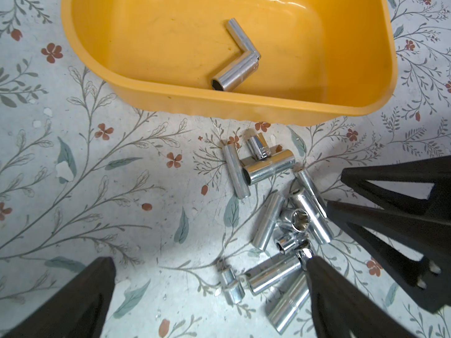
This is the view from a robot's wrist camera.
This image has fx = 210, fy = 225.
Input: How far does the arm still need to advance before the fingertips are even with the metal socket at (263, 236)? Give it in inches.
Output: about 2.6 in
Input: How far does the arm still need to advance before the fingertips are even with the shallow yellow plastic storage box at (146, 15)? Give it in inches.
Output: about 6.7 in
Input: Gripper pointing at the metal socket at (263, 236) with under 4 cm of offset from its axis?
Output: no
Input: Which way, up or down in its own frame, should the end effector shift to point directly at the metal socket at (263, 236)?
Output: down
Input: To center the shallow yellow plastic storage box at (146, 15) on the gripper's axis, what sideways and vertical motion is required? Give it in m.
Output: left 0.065 m, up 0.104 m
